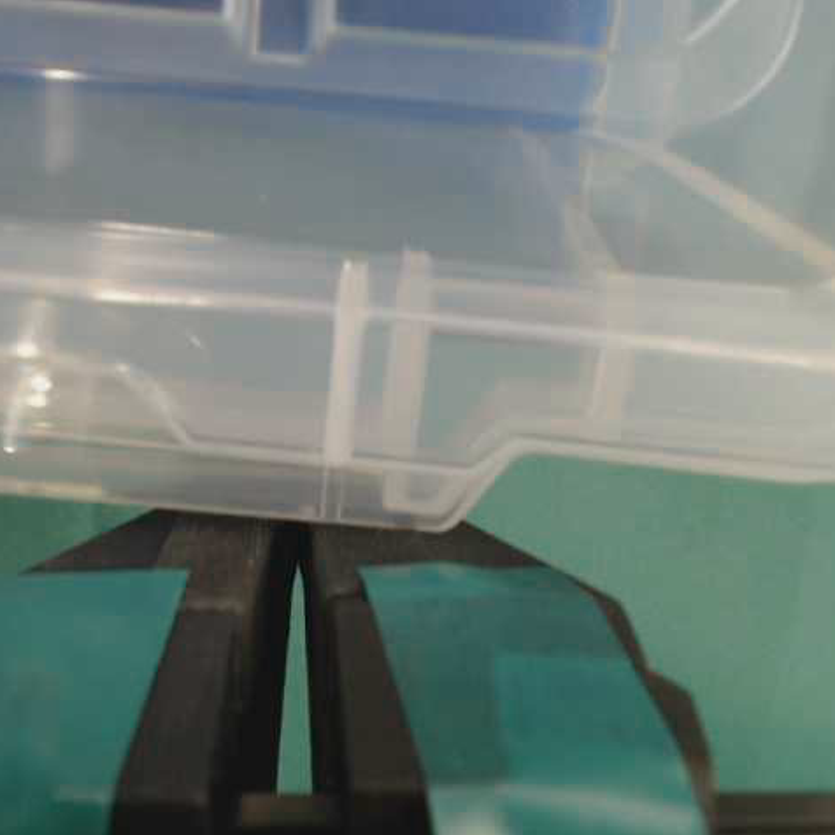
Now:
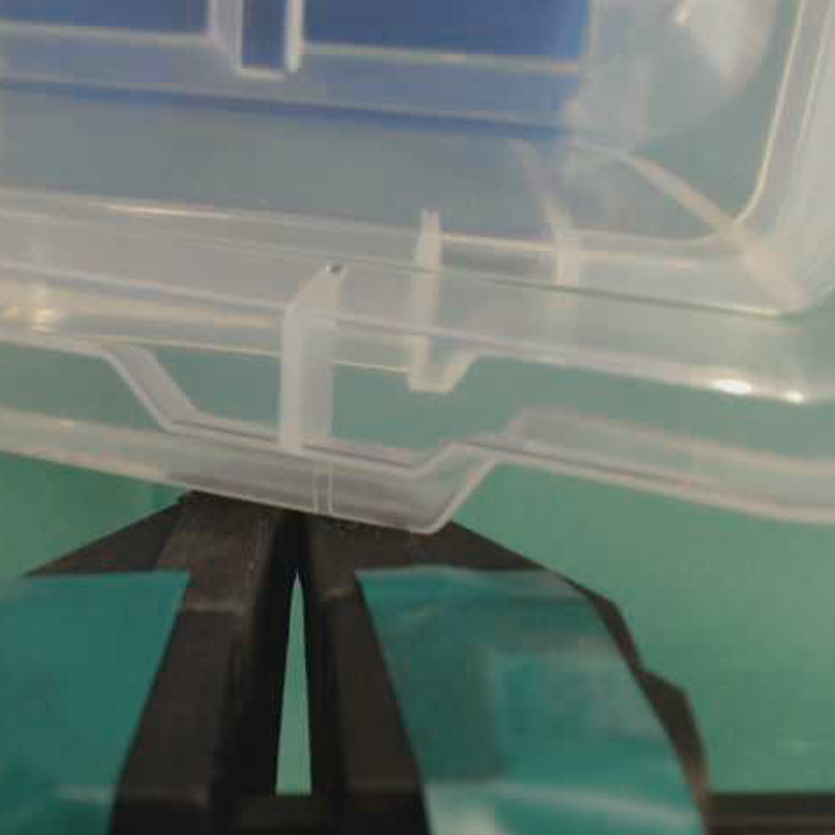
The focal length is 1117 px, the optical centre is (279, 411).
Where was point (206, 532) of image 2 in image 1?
on the gripper
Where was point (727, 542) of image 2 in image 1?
[774, 604]
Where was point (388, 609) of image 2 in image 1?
on the gripper
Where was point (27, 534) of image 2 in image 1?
out of view
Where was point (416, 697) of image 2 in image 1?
on the gripper
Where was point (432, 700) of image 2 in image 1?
on the gripper
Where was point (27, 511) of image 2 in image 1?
out of view
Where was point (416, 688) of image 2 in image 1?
on the gripper
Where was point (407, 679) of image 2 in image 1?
on the gripper
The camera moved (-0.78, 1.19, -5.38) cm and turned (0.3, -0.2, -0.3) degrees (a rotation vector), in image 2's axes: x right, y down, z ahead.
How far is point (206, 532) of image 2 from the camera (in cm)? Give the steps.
Match in image 1: it moves with the camera, so can't triangulate
Depth ≈ 10.4 cm
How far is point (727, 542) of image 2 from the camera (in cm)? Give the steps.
Match in image 1: (774, 604)
Lens distortion: small
Without the rotation = (774, 604) rotated by (-0.3, 0.2, 0.3) degrees = (778, 613)
Parallax in y = 613 - 542 = 71 px
Pixels from centre = 613 - 411 = 202 px
Depth = (focal length · move down - pixels from centre · move ahead) / parallax = (1117 · 1.19 - 202 · (-5.38)) / 71 = (1329.23 - (-1086.76)) / 71 = 2415.99 / 71 = 34.0 cm
